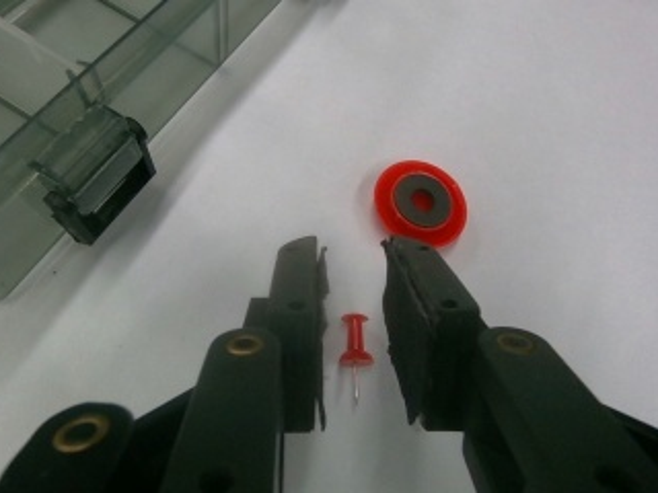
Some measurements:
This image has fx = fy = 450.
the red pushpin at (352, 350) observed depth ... 115 mm
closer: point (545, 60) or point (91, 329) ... point (91, 329)
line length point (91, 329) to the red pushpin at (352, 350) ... 66 mm
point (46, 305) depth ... 108 mm
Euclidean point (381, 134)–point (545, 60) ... 82 mm
